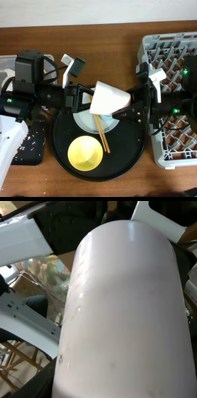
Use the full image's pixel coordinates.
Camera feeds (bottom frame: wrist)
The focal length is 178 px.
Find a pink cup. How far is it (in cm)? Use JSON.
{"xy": [126, 310], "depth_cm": 7.1}
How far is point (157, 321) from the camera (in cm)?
7.2
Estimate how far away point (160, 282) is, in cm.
8.4
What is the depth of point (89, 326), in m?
0.071
